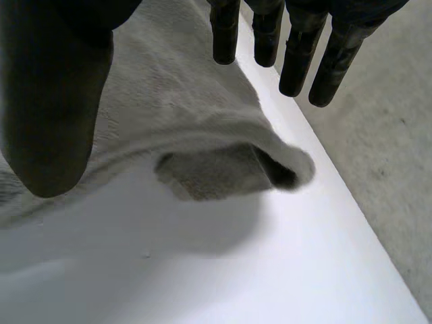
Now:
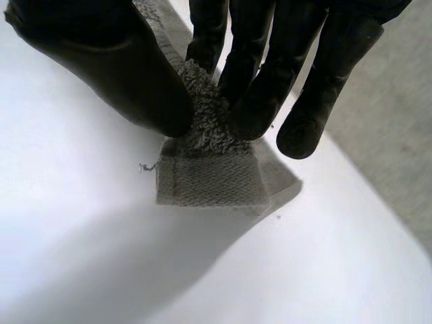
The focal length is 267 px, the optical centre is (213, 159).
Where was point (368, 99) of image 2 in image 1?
[428, 192]
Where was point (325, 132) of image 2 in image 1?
[370, 217]
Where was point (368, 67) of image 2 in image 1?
[431, 158]
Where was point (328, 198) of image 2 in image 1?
[373, 290]
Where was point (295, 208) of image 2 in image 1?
[338, 289]
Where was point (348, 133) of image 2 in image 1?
[398, 225]
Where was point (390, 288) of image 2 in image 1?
out of view
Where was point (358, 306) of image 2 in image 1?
out of view
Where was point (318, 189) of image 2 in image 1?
[363, 276]
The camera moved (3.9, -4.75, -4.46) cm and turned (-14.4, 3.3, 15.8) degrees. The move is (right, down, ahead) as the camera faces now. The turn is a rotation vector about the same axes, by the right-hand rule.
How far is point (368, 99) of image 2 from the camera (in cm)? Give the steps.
Same point in image 1: (428, 192)
Lens distortion: small
Corrected for the turn = (428, 192) rotated by (14.4, -3.3, -15.8) degrees = (401, 68)
Shift in x = 401 - 368 = 33 px
Pixels from centre = 401 - 213 = 188 px
Depth = (focal length · move right - pixels from centre · move ahead) / shift = (267 · 3.9 - 188 · (-4.46)) / 33 = (1041.3 - (-838.48)) / 33 = 1879.78 / 33 = 57.0 cm
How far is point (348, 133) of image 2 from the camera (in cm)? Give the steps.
Same point in image 1: (398, 225)
Lens distortion: small
Corrected for the turn = (398, 225) rotated by (14.4, -3.3, -15.8) degrees = (377, 108)
Shift in x = 377 - 348 = 29 px
Pixels from centre = 377 - 213 = 164 px
Depth = (focal length · move right - pixels from centre · move ahead) / shift = (267 · 3.9 - 164 · (-4.46)) / 29 = (1041.3 - (-731.44)) / 29 = 1772.74 / 29 = 61.1 cm
